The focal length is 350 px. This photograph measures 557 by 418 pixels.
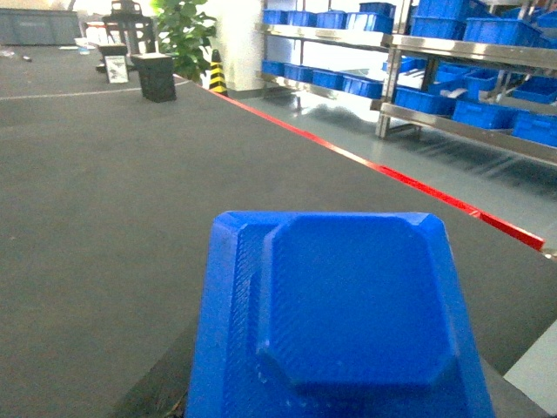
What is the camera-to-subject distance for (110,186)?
2.048ft

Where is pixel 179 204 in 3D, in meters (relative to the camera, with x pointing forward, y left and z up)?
(0.578, 0.175, 0.021)

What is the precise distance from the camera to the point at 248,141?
0.859m

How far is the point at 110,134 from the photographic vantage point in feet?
2.841

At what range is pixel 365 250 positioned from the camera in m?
0.065

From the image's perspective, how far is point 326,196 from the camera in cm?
62.4

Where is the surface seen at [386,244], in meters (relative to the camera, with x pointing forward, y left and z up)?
(0.066, -0.019, -0.005)

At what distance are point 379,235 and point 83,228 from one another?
0.534 metres

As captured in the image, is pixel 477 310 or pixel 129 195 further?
pixel 129 195

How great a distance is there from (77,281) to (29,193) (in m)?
0.288

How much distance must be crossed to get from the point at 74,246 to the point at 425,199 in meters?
0.552

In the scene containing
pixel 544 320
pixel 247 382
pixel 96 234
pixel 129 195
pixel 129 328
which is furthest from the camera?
pixel 129 195

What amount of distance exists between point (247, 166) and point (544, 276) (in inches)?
20.84

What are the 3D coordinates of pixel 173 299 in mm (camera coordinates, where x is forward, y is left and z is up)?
(388, 124, -91)

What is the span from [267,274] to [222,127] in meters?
0.932

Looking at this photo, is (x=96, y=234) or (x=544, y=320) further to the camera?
(x=96, y=234)

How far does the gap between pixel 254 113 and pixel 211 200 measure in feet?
1.810

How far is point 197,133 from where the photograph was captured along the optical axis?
0.897 m

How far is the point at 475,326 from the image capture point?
0.370m

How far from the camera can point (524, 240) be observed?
543 mm

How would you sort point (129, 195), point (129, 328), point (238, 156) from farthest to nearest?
point (238, 156), point (129, 195), point (129, 328)

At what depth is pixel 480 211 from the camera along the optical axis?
596mm
